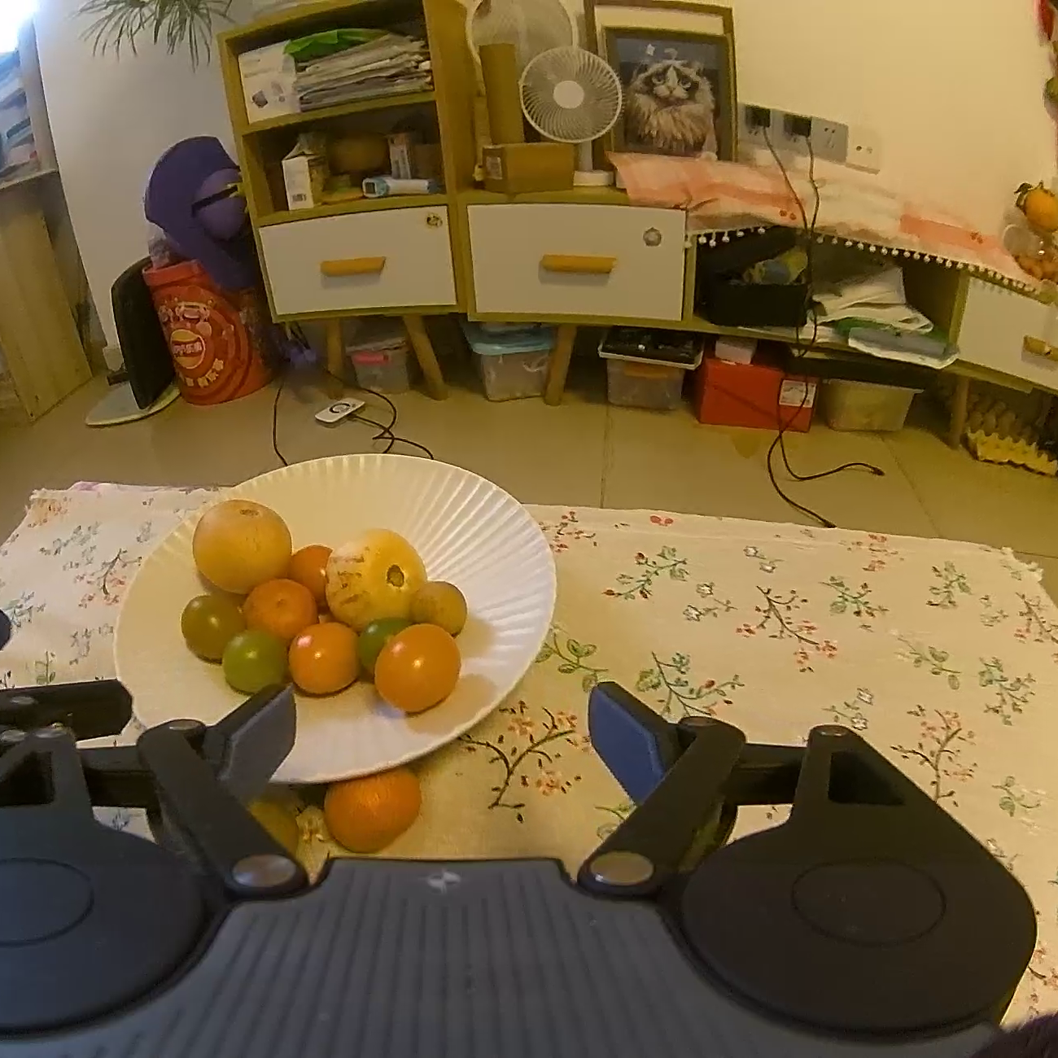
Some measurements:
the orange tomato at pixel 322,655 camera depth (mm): 255
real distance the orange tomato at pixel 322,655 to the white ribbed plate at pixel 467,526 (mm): 105
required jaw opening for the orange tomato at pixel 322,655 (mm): 30
